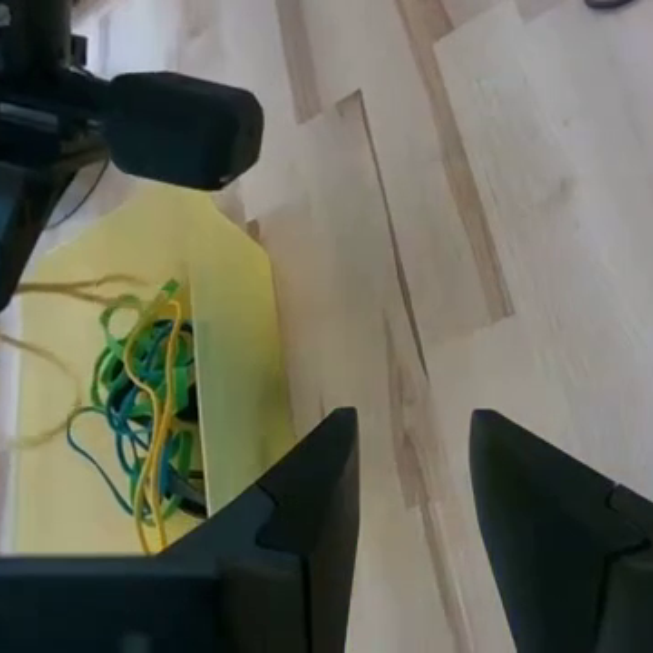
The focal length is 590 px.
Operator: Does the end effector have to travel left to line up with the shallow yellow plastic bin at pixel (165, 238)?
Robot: yes
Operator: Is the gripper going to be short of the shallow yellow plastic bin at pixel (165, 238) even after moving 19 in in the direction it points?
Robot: no
